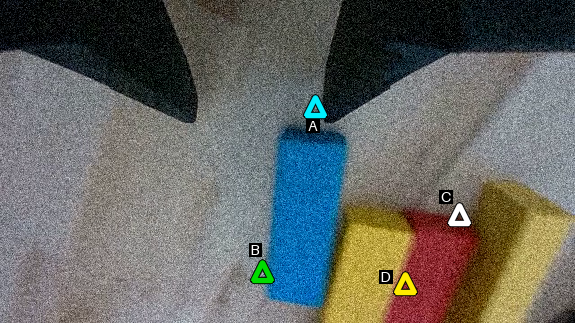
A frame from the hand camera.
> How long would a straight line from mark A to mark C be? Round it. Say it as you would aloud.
Seven centimetres.
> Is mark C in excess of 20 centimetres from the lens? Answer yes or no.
No.
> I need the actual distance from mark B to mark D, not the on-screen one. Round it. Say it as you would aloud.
Six centimetres.
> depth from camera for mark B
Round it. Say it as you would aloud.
Fourteen centimetres.
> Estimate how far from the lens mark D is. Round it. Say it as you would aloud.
Twelve centimetres.
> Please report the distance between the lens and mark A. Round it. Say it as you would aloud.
Eleven centimetres.
